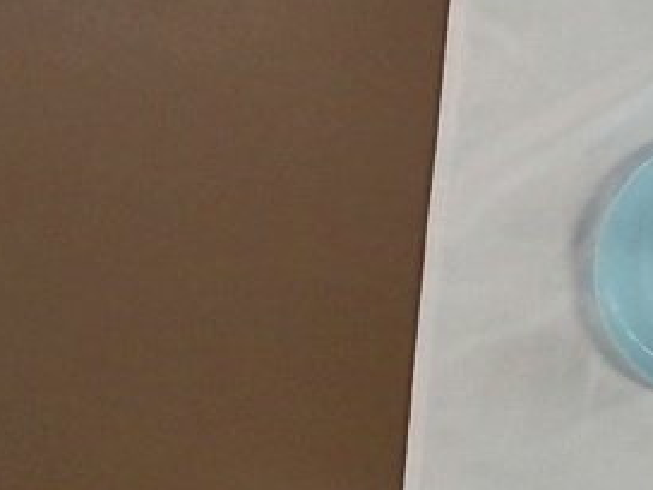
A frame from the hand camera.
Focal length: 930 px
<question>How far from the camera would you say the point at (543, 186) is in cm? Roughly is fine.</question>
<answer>60 centimetres</answer>
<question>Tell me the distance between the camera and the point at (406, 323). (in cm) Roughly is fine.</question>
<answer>63 centimetres</answer>
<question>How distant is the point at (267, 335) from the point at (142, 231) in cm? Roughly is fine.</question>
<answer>11 centimetres</answer>
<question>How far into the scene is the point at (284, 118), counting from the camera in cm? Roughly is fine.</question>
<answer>61 centimetres</answer>
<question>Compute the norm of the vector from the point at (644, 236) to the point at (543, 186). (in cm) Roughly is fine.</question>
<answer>7 centimetres</answer>
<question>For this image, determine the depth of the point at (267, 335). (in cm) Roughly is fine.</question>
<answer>64 centimetres</answer>
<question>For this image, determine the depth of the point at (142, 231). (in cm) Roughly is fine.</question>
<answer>64 centimetres</answer>
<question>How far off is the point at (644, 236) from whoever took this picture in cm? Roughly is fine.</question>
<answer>60 centimetres</answer>
